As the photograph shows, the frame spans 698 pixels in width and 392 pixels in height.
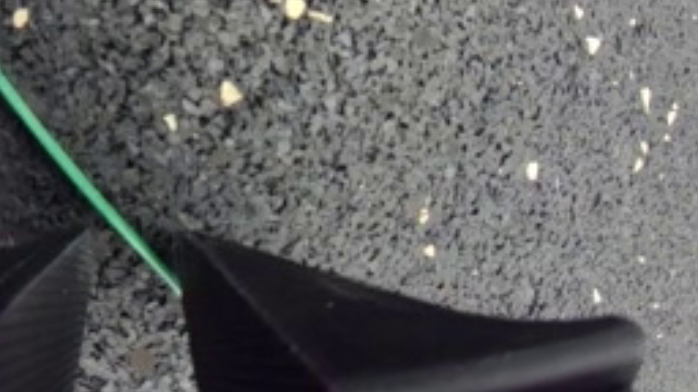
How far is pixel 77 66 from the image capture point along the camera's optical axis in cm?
10.1

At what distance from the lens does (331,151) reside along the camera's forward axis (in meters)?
0.128

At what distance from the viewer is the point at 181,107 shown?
111 mm

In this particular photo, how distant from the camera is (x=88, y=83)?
10.2 cm

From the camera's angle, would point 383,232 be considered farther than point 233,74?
Yes

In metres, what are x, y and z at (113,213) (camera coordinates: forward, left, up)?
(0.108, 0.043, -0.004)

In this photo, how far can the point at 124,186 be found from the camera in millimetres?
109

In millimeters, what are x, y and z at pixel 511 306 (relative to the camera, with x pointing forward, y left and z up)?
(163, -45, -30)

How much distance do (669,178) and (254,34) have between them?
0.152 metres

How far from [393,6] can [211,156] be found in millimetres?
50

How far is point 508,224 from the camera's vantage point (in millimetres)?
156

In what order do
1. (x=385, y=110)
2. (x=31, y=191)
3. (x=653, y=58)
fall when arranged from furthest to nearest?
1. (x=653, y=58)
2. (x=385, y=110)
3. (x=31, y=191)

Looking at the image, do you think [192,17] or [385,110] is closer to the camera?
[192,17]

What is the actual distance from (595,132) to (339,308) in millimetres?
125

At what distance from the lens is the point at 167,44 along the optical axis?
4.24 inches

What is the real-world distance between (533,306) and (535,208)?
28 mm

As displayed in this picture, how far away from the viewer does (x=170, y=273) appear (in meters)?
0.117

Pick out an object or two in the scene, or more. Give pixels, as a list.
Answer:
- straight green cable tie [23,112]
